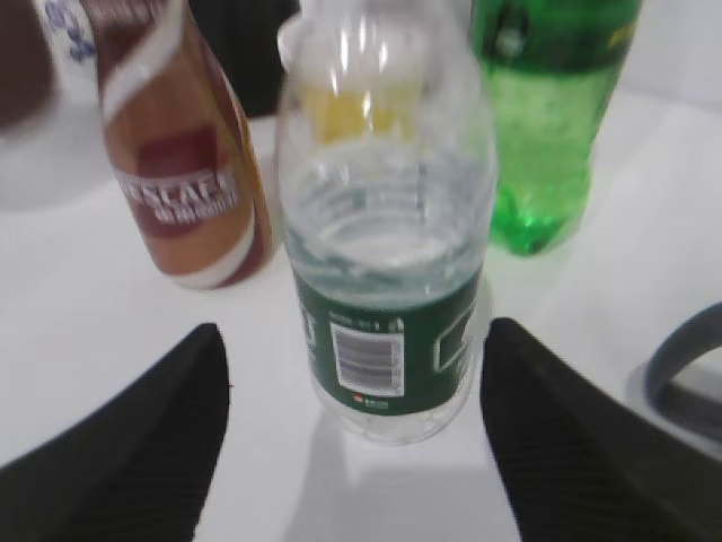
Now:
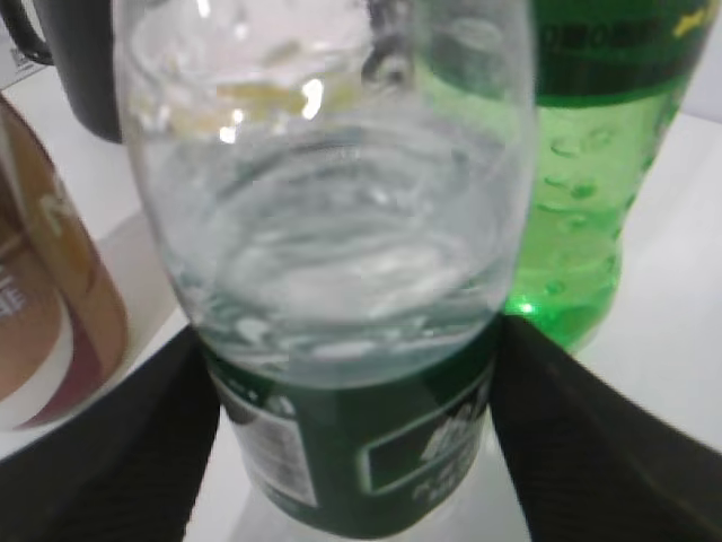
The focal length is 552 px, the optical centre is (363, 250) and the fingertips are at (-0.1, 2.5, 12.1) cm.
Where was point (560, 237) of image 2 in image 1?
[551, 160]
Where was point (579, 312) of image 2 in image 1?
[563, 215]
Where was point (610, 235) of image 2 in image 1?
[582, 157]
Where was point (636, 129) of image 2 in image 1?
[592, 92]
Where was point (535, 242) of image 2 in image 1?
[537, 164]
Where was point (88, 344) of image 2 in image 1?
[258, 237]
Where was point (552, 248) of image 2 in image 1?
[547, 168]
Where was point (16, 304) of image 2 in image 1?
[234, 200]
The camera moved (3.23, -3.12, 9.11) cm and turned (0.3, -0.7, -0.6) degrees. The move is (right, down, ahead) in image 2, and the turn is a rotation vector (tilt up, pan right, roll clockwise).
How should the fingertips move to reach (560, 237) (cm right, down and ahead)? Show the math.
In image 1: (551, 160)
Lens distortion: small
Corrected for the turn = (551, 160) rotated by (-0.3, 0.7, 0.6) degrees = (559, 165)
Parallax in y = 165 - 237 = -72 px
Pixels from centre = 165 - 250 = -85 px
Depth = (focal length * move down - pixels from centre * move ahead) / parallax = (552 * (-3.12) - (-85) * 9.11) / (-72) = (-1722.24 - (-774.35)) / (-72) = -947.89 / (-72) = 13.2 cm
Right of the camera = (x - centre x) * depth / focal length = (560 - 363) * 13.2 / 552 = 4.7 cm
Down from the camera = (y - centre y) * depth / focal length = (237 - 250) * 13.2 / 552 = -0.3 cm
From the fingertips = (right, down, depth) - fingertips = (4.7, -0.3, 13.2) - (-0.1, 2.5, 12.1) = (4.8, -2.8, 1.1) cm
Between the fingers? no
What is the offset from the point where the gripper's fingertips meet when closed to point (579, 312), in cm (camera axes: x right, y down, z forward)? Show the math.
In image 1: (563, 215)
Lens distortion: small
Corrected for the turn = (563, 215) rotated by (-0.3, 0.7, 0.6) degrees = (571, 220)
Parallax in y = 220 - 312 = -92 px
Pixels from centre = 220 - 250 = -30 px
Depth = (focal length * move down - pixels from centre * move ahead) / parallax = (552 * (-3.12) - (-30) * 9.11) / (-92) = (-1722.24 - (-273.3)) / (-92) = -1448.94 / (-92) = 15.7 cm
Right of the camera = (x - centre x) * depth / focal length = (579 - 363) * 15.7 / 552 = 6.1 cm
Down from the camera = (y - centre y) * depth / focal length = (312 - 250) * 15.7 / 552 = 1.8 cm
From the fingertips = (right, down, depth) - fingertips = (6.1, 1.8, 15.7) - (-0.1, 2.5, 12.1) = (6.2, -0.7, 3.6) cm
Between the fingers? no
